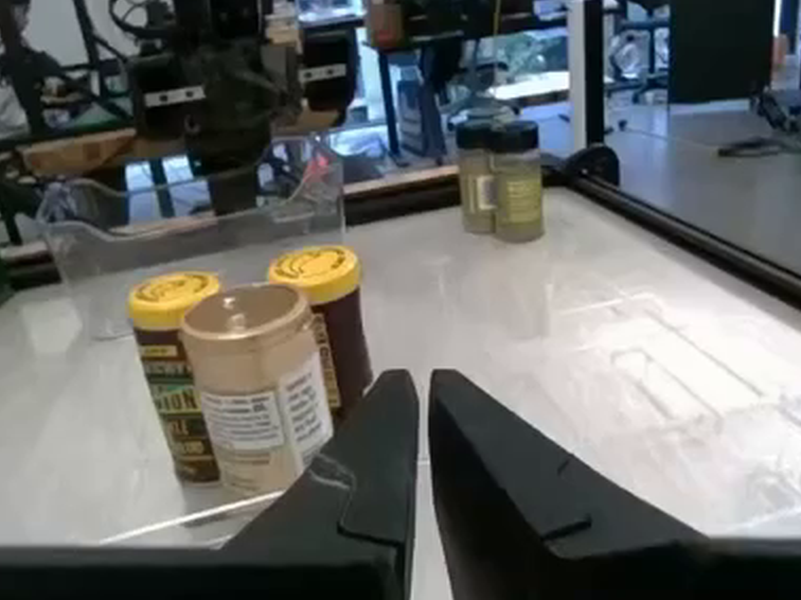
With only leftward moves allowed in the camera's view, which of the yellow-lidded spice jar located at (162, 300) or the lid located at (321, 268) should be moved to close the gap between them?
the lid
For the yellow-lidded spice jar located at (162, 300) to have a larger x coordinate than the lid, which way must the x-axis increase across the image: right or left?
left
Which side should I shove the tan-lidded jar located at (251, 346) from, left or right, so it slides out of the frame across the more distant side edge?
left
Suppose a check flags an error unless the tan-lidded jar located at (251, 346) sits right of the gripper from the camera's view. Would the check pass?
no
